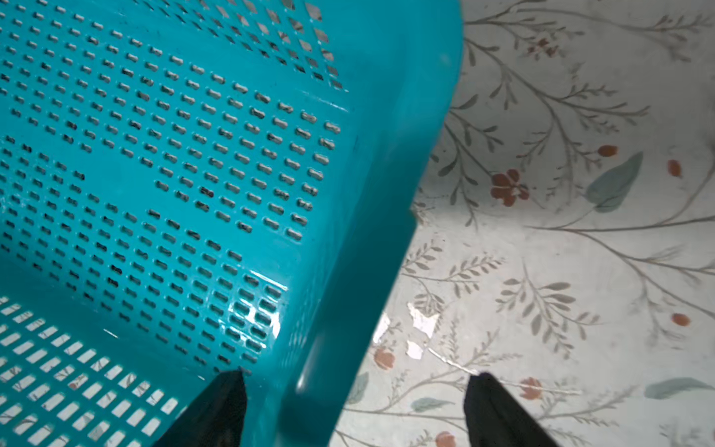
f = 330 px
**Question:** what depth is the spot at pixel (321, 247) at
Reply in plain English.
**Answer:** In camera coordinates, the spot at pixel (321, 247) has a depth of 18.7 cm.

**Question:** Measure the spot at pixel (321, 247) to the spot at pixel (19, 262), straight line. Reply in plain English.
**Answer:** The distance from the spot at pixel (321, 247) to the spot at pixel (19, 262) is 22.2 cm.

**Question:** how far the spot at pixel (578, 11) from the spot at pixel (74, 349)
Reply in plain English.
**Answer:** distance from the spot at pixel (578, 11) to the spot at pixel (74, 349) is roughly 33.7 cm

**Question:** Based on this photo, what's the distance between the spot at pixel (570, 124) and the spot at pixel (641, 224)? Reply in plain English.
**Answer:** Measured point to point, the spot at pixel (570, 124) and the spot at pixel (641, 224) are 5.9 cm apart.

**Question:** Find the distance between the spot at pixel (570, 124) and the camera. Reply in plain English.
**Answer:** Relative to the camera, the spot at pixel (570, 124) sits at a depth of 16.8 cm.

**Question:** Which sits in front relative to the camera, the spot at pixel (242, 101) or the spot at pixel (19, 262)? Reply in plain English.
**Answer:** Between the spot at pixel (242, 101) and the spot at pixel (19, 262), the one more in the foreground is the spot at pixel (242, 101).

